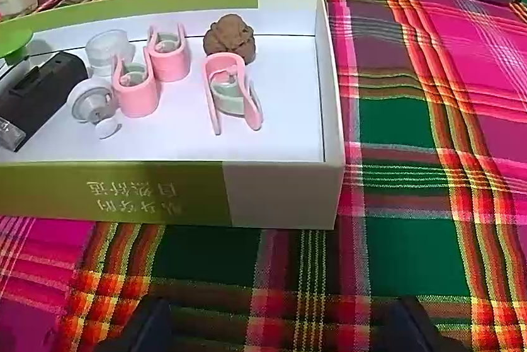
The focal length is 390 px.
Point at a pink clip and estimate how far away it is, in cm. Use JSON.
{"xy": [227, 86], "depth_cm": 17.3}
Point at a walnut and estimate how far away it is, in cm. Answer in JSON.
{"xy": [227, 35], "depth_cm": 18.8}
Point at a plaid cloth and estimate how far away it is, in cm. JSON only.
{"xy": [510, 192], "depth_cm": 15.2}
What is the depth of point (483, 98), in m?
0.20
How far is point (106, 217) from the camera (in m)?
0.14
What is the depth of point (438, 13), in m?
0.27
